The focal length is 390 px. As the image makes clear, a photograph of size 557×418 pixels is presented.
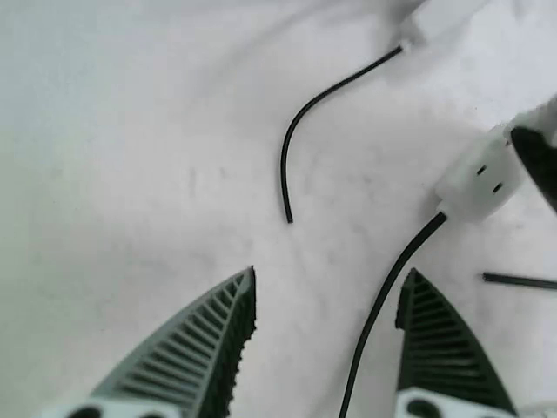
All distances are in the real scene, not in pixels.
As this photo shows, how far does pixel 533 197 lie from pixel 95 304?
237 millimetres

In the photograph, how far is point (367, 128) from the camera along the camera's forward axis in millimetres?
211

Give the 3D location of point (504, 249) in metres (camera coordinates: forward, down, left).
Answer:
(0.202, 0.023, -0.119)

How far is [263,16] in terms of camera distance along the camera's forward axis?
0.222m

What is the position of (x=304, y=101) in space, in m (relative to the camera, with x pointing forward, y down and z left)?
(0.216, -0.056, -0.019)

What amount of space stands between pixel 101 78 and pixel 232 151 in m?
0.087

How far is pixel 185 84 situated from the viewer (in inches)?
8.75

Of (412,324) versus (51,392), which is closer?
(412,324)

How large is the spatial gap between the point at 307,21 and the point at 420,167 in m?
0.101

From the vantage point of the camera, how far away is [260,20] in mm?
222

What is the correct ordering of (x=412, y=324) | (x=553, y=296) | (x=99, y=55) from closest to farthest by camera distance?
(x=412, y=324) < (x=553, y=296) < (x=99, y=55)

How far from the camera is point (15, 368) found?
0.217 meters

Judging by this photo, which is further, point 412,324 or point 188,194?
point 188,194

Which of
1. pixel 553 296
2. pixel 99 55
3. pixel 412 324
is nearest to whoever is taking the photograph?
pixel 412 324

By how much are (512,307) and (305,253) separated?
0.352 feet

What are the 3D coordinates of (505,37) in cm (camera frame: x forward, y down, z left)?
(20.3, -8.6, -12.1)

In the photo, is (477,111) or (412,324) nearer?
(412,324)

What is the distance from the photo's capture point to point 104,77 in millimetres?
227

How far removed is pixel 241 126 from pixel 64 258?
12.2 cm

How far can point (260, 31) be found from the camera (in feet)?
0.727

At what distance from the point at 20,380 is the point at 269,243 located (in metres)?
0.155

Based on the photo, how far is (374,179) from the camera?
20.8 cm

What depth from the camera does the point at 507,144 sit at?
0.659ft
